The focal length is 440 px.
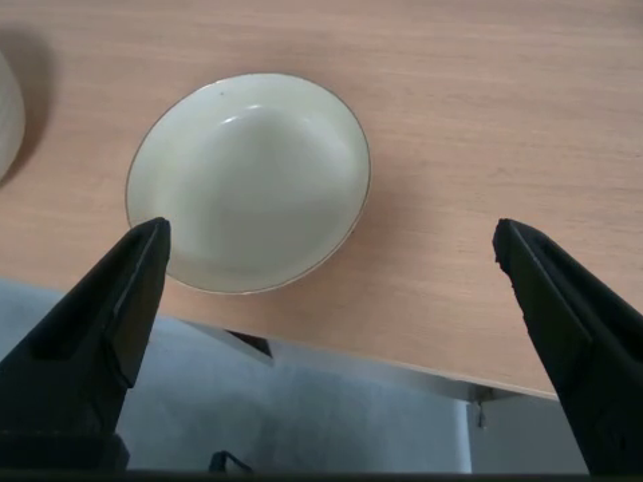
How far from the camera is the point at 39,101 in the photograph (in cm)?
29.3

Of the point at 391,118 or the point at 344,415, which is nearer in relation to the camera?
the point at 391,118

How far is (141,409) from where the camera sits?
3.098 feet

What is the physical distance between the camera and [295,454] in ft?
2.89

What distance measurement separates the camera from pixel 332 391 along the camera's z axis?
0.91 metres

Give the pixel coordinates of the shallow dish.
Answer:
(245, 181)

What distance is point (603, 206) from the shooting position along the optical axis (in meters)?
0.22

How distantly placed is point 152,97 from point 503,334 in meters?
0.25

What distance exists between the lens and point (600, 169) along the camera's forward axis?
0.23 m

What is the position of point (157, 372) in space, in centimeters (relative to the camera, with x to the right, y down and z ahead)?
(-36.6, 29.4, 96.2)

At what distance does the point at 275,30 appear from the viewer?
0.29 m

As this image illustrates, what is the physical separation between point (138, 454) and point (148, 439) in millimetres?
35

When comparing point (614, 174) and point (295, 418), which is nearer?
point (614, 174)

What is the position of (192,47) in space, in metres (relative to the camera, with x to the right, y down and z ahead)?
(-0.088, -0.131, 0.293)

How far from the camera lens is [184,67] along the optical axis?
28.7cm

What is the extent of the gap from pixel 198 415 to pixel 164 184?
2.648 ft

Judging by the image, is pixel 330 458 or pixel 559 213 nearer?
pixel 559 213

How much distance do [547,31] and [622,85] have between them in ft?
0.18
